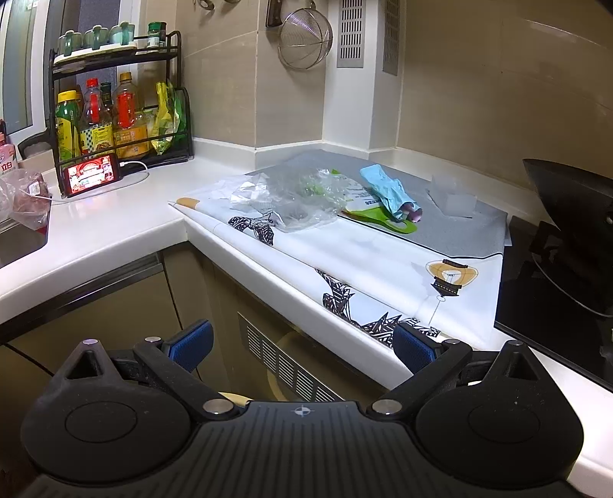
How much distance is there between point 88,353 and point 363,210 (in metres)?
0.426

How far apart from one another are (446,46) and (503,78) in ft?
0.555

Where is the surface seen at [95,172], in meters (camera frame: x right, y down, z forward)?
(-0.536, -0.217, 0.573)

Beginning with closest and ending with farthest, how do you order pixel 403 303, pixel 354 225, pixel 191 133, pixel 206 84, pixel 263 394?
pixel 403 303 → pixel 354 225 → pixel 263 394 → pixel 206 84 → pixel 191 133

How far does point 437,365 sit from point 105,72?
39.70 inches

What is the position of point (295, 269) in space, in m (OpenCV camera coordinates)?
(-0.009, 0.014, 0.293)

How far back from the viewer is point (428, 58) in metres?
0.568

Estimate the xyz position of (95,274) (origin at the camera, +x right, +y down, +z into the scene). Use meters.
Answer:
(-0.304, 0.026, 0.338)

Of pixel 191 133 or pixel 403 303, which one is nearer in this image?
pixel 403 303

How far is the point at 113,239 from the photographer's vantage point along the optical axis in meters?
0.357

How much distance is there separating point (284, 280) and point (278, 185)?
0.928ft

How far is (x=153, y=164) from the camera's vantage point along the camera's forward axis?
71.2cm

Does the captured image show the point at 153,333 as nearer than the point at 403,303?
No

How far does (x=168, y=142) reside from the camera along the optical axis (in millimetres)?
723

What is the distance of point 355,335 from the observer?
0.765ft

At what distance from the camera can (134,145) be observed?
0.642 m

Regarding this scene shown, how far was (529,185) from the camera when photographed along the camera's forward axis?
521 mm

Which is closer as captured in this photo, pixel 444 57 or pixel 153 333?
pixel 153 333

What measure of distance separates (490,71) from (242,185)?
647 mm

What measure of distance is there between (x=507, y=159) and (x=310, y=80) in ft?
1.734

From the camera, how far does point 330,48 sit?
550mm

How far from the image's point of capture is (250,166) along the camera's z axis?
627 mm

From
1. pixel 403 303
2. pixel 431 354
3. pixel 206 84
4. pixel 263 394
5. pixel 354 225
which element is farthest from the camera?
pixel 206 84
